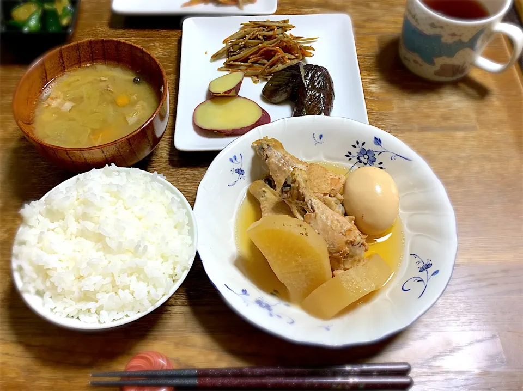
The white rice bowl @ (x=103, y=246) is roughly 4.9 in across.
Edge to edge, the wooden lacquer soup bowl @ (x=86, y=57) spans 4.7 in.
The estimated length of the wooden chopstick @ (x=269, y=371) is 7.9 in.
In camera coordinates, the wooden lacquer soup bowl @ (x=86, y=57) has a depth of 16.6 in.
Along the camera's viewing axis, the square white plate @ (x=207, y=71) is 19.6 in out.
